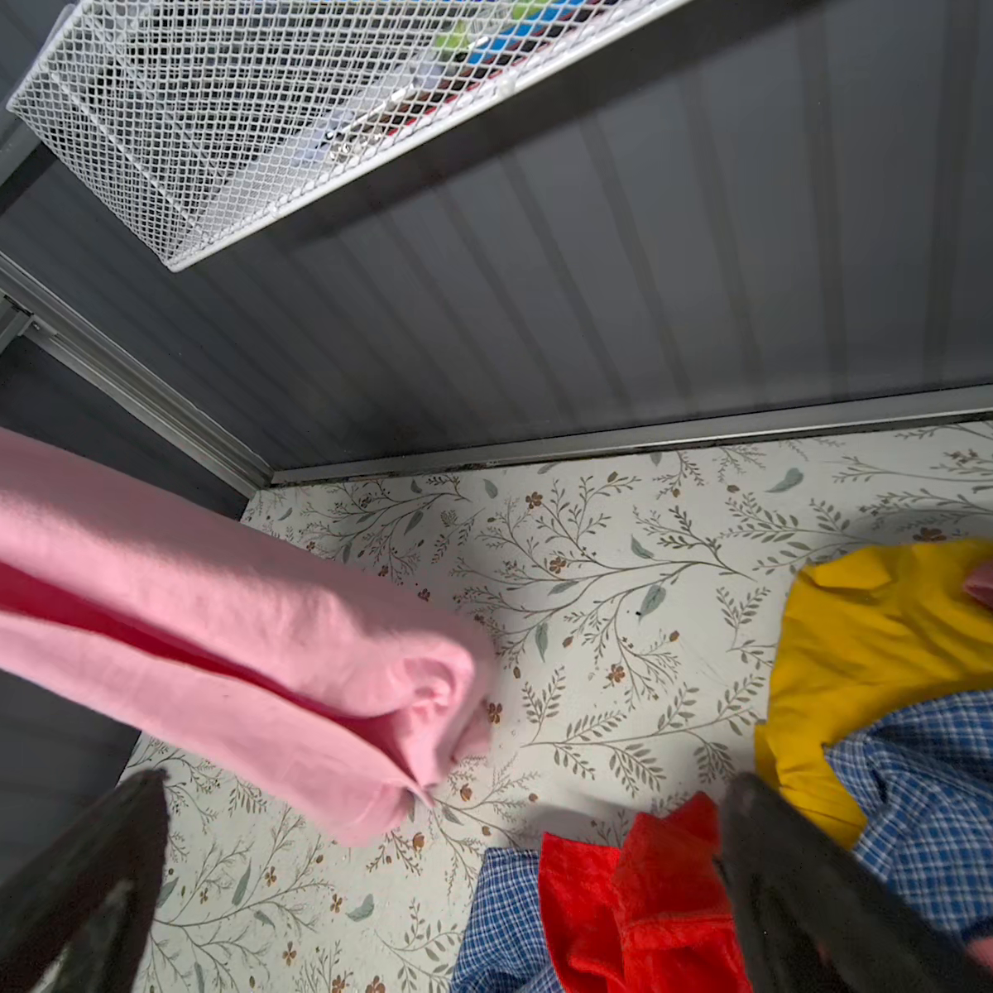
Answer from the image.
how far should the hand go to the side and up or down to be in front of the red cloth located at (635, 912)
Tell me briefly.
Approximately 9.0 cm to the right and 19.2 cm down.

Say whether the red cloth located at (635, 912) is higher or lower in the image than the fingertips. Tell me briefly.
In the image, the red cloth located at (635, 912) appears lower than the fingertips.

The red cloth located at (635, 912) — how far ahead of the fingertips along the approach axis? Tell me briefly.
8.3 cm in the pointing direction.

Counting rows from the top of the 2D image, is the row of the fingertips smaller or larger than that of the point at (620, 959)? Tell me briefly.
The row number is smaller for the fingertips.

